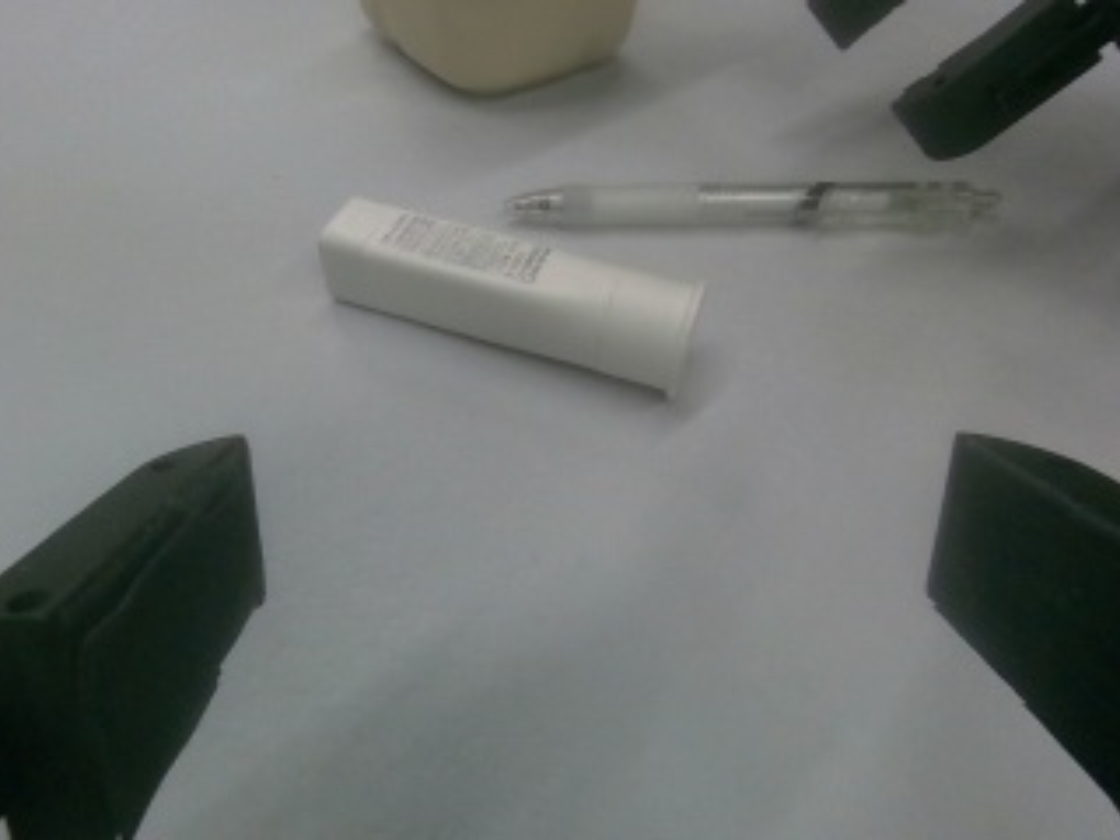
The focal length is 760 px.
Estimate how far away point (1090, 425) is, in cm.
18.0
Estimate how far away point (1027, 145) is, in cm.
26.1
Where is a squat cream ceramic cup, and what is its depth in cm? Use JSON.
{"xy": [498, 43], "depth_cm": 23.8}
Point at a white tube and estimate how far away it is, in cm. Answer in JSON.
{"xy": [442, 271], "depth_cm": 17.1}
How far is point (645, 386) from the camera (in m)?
0.179
